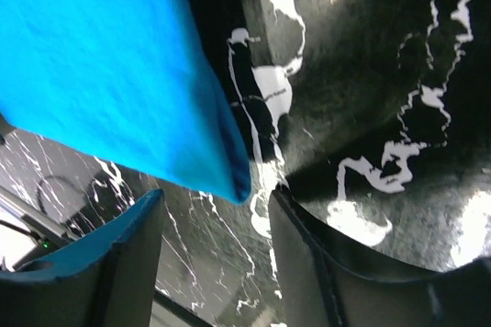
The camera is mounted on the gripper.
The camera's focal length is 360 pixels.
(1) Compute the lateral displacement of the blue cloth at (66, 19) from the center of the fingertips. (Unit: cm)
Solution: left by 5.8
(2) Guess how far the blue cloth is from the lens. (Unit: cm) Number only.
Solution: 13.8
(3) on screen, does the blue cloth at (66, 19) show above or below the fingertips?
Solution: above
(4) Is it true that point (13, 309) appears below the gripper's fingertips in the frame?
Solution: yes
